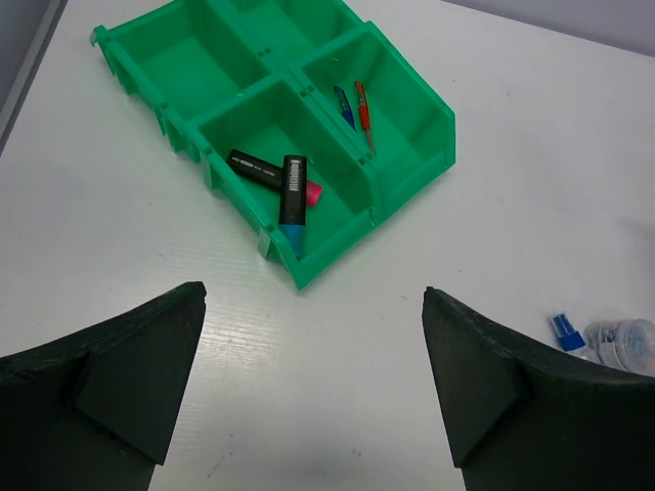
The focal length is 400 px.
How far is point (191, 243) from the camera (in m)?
0.409
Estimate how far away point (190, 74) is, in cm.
46.4
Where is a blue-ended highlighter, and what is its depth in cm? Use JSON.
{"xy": [294, 173], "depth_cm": 41.4}
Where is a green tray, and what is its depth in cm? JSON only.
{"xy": [232, 74], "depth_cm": 45.9}
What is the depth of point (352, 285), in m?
0.428
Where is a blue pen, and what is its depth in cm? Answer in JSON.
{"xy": [342, 92], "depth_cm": 48.5}
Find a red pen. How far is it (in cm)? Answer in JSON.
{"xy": [364, 113], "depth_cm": 48.3}
